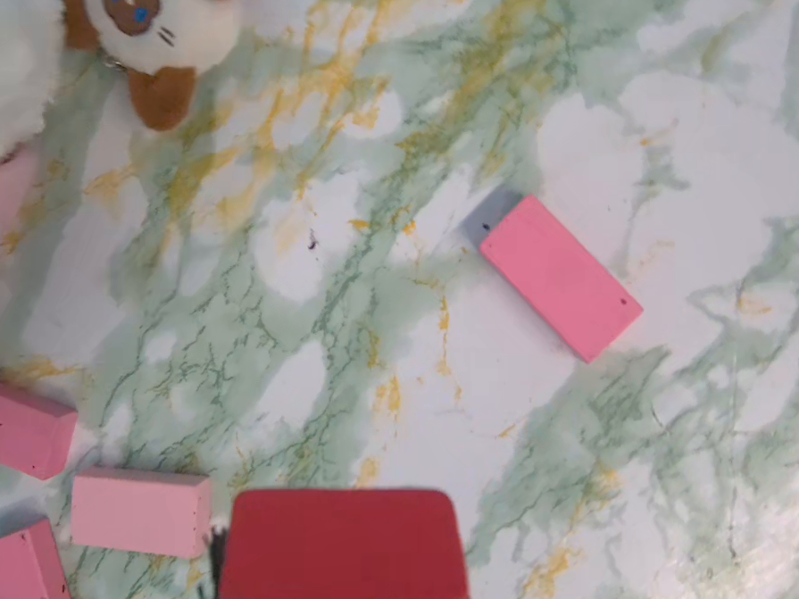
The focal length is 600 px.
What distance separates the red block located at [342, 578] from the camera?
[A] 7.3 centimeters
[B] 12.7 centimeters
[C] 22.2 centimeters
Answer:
[A]
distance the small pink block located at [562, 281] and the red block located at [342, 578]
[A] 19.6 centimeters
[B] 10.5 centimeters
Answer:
[A]
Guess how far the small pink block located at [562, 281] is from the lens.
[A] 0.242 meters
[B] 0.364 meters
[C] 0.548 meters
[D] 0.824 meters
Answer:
[A]
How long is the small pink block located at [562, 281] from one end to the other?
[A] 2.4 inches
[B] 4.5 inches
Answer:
[A]
